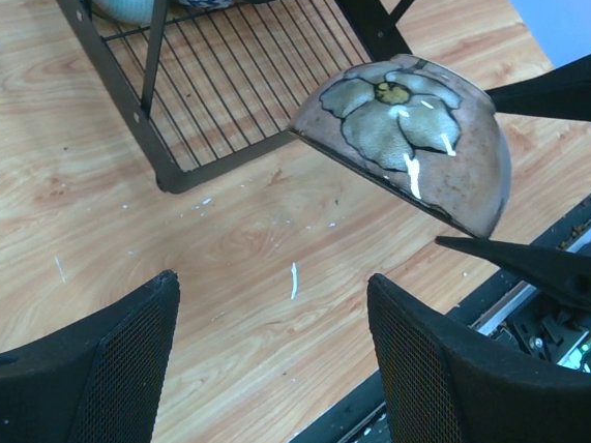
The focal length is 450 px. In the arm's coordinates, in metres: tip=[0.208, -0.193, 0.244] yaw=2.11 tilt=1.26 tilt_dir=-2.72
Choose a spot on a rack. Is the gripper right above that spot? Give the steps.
Rack: pixel (209, 74)
Going straight down, the gripper lands at: (173, 344)
Offset right in the picture ~ 0.008 m
Offset up in the picture ~ 0.259 m
Picture right, in the arm's axes = (cos(yaw), sin(yaw)) = (cos(2.11), sin(2.11)) = (-0.513, 0.858)
Picture up, in the arm's axes = (-sin(yaw), cos(yaw)) = (-0.858, -0.513)
Move = offset right * picture right + offset up * picture up = 0.008 * (-0.513, 0.858) + 0.259 * (-0.858, -0.513) = (-0.226, -0.126) m
New position = tip + move = (0.208, -0.193) + (-0.226, -0.126) = (-0.018, -0.319) m
Distance to move = sqrt((-0.226)**2 + (-0.126)**2) = 0.259 m
Lined up (within 0.02 m)? 0.259 >= 0.02, so no
